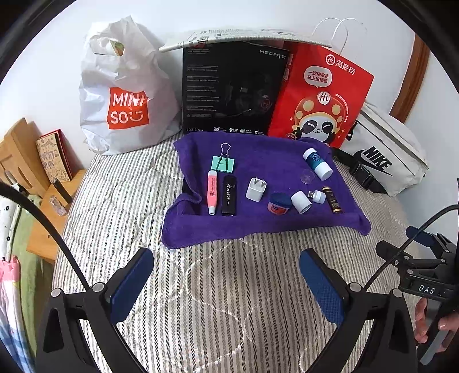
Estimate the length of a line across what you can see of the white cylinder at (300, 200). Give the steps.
Physical size ≈ 3.6 cm
Edge pixels: (294, 193), (307, 210)
Size in pixels = √((307 - 294)² + (210 - 193)²) = 21 px
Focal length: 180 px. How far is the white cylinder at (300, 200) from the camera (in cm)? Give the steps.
Distance from the camera = focal length × physical size / size in pixels = 180 × 3.6 / 21 = 30.9 cm
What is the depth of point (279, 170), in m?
0.357
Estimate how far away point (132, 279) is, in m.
0.078
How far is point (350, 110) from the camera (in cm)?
32.7
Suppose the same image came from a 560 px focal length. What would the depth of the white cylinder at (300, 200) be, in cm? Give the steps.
Distance from the camera = focal length × physical size / size in pixels = 560 × 3.6 / 21 = 96.0 cm
